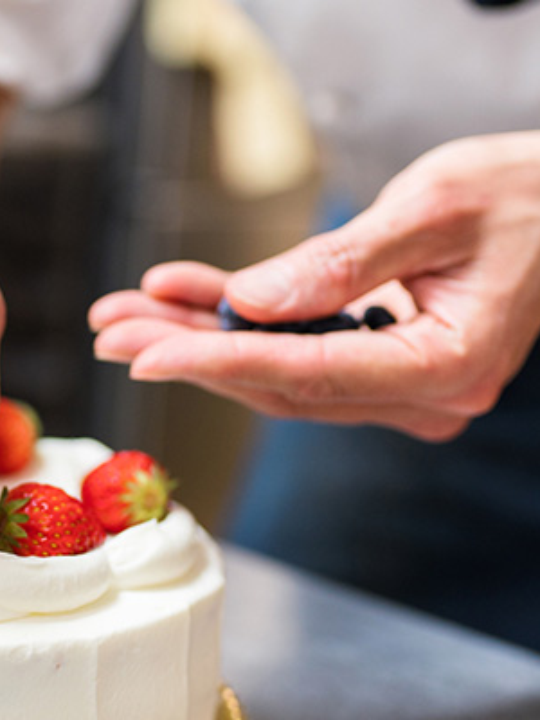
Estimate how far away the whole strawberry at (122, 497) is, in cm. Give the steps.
Opposite edges: (95, 518), (163, 468)
Physical span ~ 2.4 cm
Apparent span = sqrt((163 - 95)**2 + (518 - 468)**2) = 84 px
Focal length ~ 1960 px
Distance = focal length * physical span / apparent span = 1960 * 2.4 / 84 = 56.0 cm
